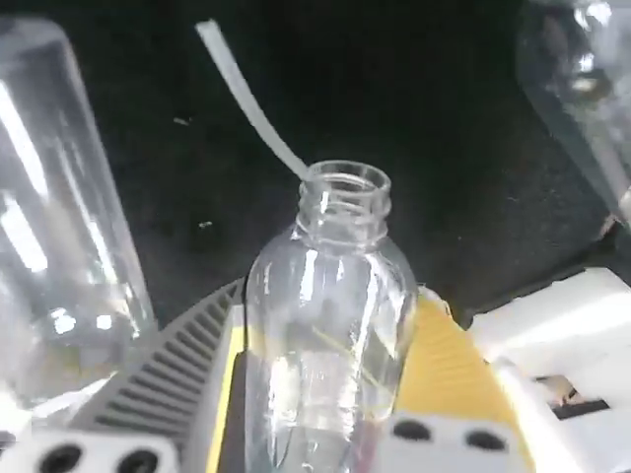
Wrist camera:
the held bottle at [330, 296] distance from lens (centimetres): 10.3
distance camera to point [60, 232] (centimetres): 12.4
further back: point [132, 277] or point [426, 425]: point [132, 277]
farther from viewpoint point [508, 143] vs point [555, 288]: point [555, 288]
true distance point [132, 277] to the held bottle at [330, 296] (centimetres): 6.7
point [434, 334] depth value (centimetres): 10.9
